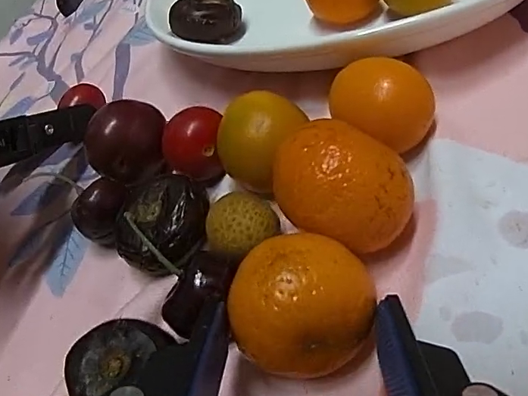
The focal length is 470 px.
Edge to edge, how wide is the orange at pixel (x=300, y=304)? about 3.8 cm
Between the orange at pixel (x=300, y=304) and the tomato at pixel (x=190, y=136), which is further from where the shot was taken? the tomato
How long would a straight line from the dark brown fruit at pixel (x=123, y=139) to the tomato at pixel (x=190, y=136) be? about 3.3 cm
